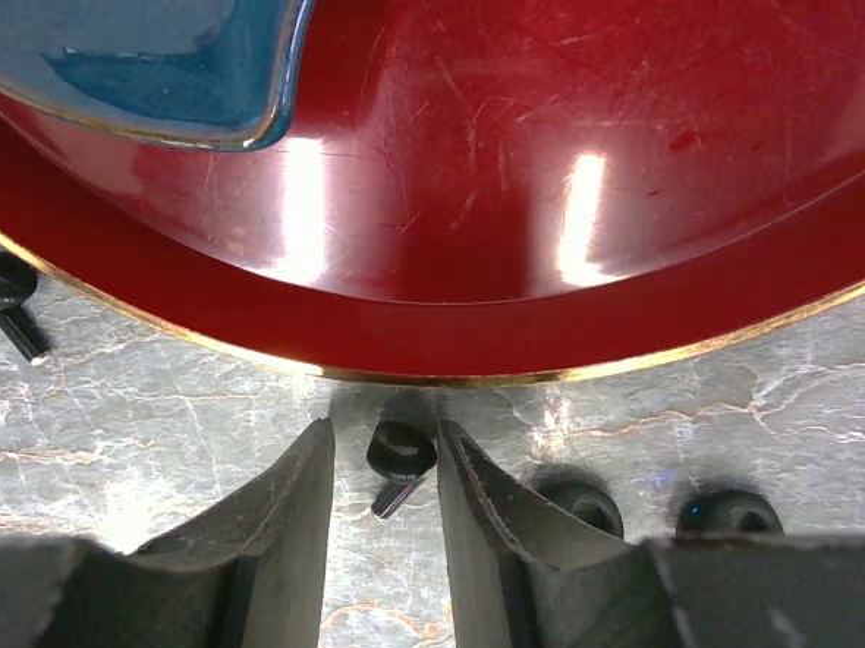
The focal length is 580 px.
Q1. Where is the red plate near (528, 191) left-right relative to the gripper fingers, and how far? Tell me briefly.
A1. From here, 31 millimeters right.

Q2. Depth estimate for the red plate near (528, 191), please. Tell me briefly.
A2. Around 124 millimeters.

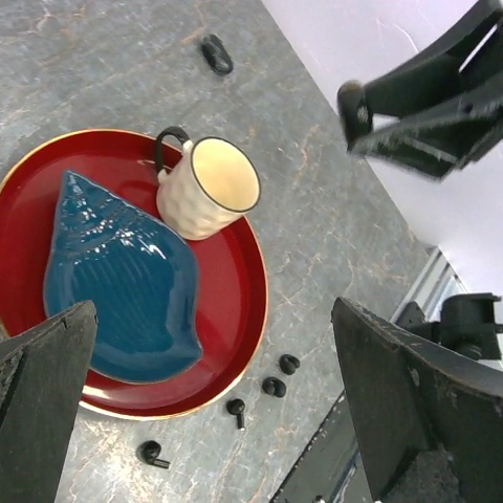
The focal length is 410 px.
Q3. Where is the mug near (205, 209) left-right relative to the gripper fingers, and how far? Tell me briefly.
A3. From here, 10 millimeters left.

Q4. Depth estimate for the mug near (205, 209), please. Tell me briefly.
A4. Around 413 millimeters.

